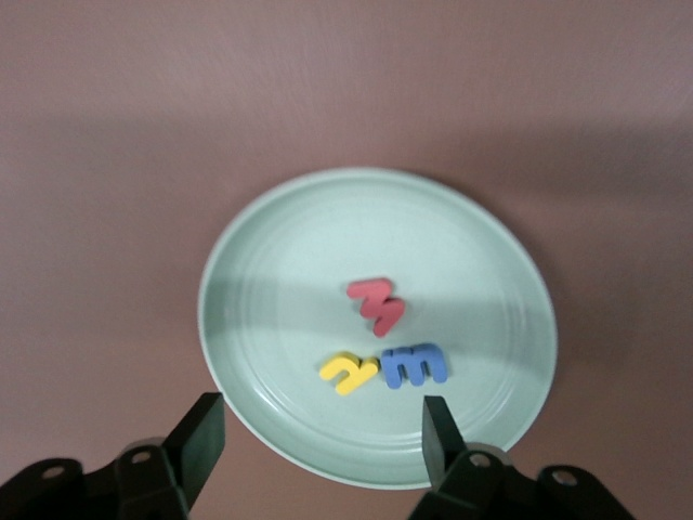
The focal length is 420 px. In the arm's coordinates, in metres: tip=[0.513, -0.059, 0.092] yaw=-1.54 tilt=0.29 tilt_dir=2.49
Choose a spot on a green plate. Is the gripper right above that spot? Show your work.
Green plate: at (271, 250)
Going straight down, the gripper lands at: (361, 320)
Offset right in the image ≈ -0.053 m
Offset up in the image ≈ 0.043 m
Image right, in the arm's axes = (cos(yaw), sin(yaw)) = (cos(-1.54), sin(-1.54)) = (0.031, -1.000)
Image up, in the arm's axes = (-sin(yaw), cos(yaw)) = (1.000, 0.031)
Move = offset right × image right + offset up × image up = -0.053 × (0.031, -1.000) + 0.043 × (1.000, 0.031) = (0.041, 0.054) m
Target = tip + move = (0.513, -0.059) + (0.041, 0.054) = (0.554, -0.005) m
Length of the move = √(0.041² + 0.054²) = 0.068 m
Lined up (within 0.02 m)? 0.068 ≥ 0.02, so no
